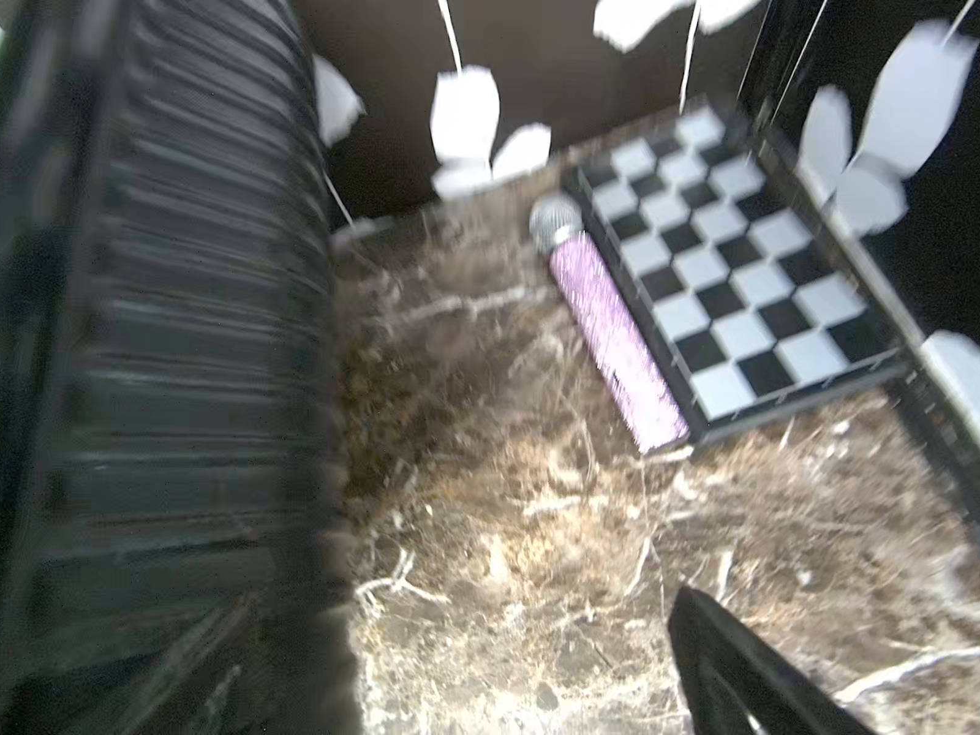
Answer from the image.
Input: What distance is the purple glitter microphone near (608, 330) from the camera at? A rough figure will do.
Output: About 34 cm.
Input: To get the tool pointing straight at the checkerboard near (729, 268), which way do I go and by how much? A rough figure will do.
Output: Right by 22 cm, up by 1 cm.
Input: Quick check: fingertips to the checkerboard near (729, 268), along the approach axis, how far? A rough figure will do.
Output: About 28 cm.
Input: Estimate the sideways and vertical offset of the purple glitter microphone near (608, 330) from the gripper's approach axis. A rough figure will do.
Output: Right by 12 cm, down by 3 cm.
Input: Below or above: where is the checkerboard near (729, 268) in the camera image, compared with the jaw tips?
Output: Above.
